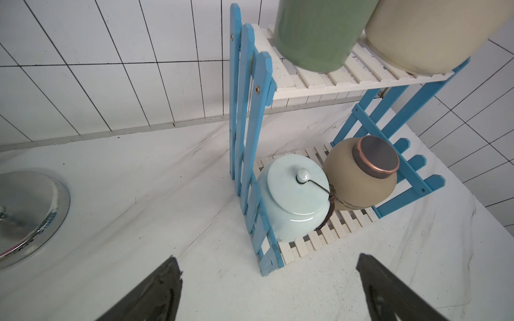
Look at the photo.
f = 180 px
In the camera image, does the green canister at (320,27) fail to be on the gripper's right?
Options: yes | no
Answer: no
If the picture were rotated 90 degrees to the left, would the green canister at (320,27) sit above or below the tan canister at (423,35)?
Options: above | below
Answer: below
Suppose the picture is rotated 360 degrees. Which side of the gripper would the tan canister at (423,35) then be on, left or right?
Options: right | left
Answer: right
